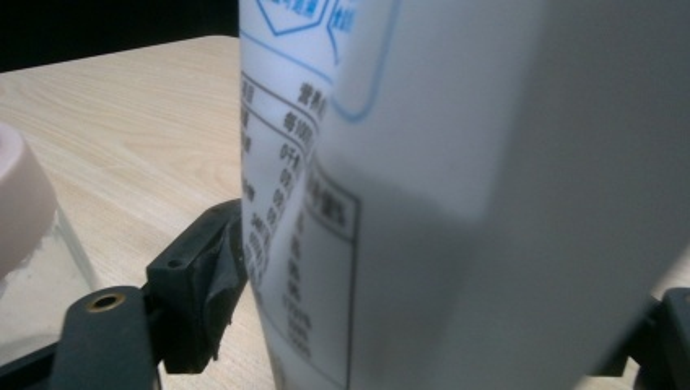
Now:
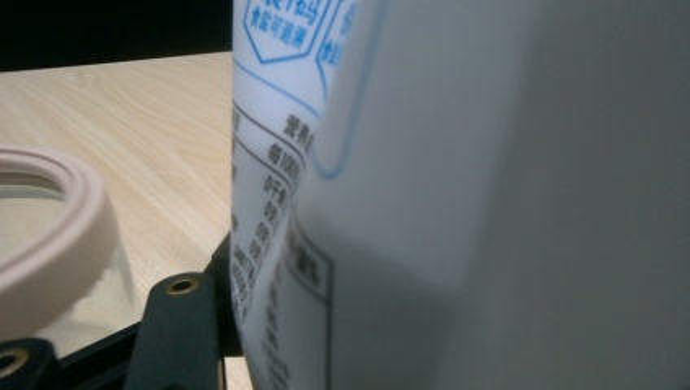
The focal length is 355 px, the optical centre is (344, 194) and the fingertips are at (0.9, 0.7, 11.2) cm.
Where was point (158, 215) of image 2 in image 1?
[113, 209]
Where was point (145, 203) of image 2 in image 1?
[96, 200]
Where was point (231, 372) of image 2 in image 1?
[225, 352]
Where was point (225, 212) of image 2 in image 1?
[189, 194]
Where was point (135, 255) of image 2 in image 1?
[94, 254]
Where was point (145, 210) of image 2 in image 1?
[97, 207]
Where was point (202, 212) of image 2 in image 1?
[164, 199]
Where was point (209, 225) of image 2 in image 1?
[173, 211]
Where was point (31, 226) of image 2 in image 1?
out of view
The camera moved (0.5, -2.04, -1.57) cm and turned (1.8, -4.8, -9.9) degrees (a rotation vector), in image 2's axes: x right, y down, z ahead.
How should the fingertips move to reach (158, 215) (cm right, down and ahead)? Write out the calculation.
In image 1: (113, 209)
Lens distortion: small
Without the rotation = (113, 209) rotated by (-1.8, 4.8, 9.9) degrees = (153, 184)
Shift in y = 184 - 215 = -31 px
Pixels from centre = 184 - 194 = -10 px
Depth = (focal length × move down - pixels from centre × move ahead) / shift = (355 × (-2.04) - (-10) × (-1.57)) / (-31) = (-724.2 - 15.7) / (-31) = -739.9 / (-31) = 23.9 cm
Right of the camera = (x - centre x) × depth / focal length = (158 - 344) × 23.9 / 355 = -12.5 cm
Down from the camera = (y - centre y) × depth / focal length = (215 - 194) × 23.9 / 355 = 1.4 cm
From the fingertips = (right, down, depth) - fingertips = (-12.5, 1.4, 23.9) - (0.9, 0.7, 11.2) = (-13.4, 0.7, 12.7) cm
Between the fingers? no
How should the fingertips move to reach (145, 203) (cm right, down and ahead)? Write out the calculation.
In image 1: (96, 200)
Lens distortion: small
Without the rotation = (96, 200) rotated by (-1.8, 4.8, 9.9) degrees = (139, 172)
Shift in y = 172 - 203 = -31 px
Pixels from centre = 172 - 194 = -22 px
Depth = (focal length × move down - pixels from centre × move ahead) / shift = (355 × (-2.04) - (-22) × (-1.57)) / (-31) = (-724.2 - 34.54) / (-31) = -758.74 / (-31) = 24.5 cm
Right of the camera = (x - centre x) × depth / focal length = (145 - 344) × 24.5 / 355 = -13.7 cm
Down from the camera = (y - centre y) × depth / focal length = (203 - 194) × 24.5 / 355 = 0.6 cm
From the fingertips = (right, down, depth) - fingertips = (-13.7, 0.6, 24.5) - (0.9, 0.7, 11.2) = (-14.6, -0.1, 13.3) cm
Between the fingers? no
